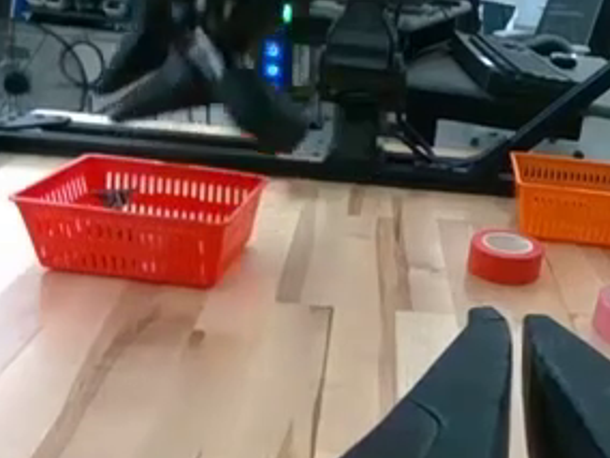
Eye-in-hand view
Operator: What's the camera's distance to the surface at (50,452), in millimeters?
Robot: 388 mm.
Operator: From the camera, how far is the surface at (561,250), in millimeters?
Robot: 632 mm.
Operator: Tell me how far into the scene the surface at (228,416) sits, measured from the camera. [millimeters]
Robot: 413 mm.
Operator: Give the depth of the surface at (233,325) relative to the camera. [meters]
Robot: 0.502 m.
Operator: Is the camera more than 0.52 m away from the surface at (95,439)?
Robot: No.
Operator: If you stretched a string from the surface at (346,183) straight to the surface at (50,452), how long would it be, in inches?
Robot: 17.6 in.
